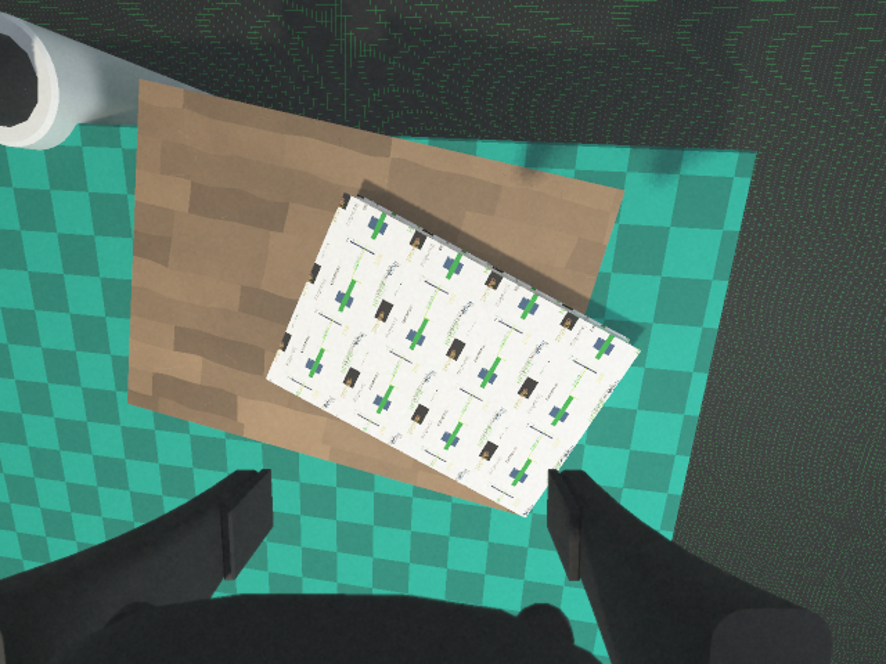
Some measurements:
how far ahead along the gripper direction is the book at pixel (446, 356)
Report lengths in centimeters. 22.3 cm
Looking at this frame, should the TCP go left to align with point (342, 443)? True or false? true
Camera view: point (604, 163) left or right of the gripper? right
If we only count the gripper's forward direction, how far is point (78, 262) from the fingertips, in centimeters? 28.1 cm
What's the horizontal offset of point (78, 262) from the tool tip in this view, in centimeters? left by 30.0 cm
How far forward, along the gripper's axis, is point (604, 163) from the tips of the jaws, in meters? 0.220 m
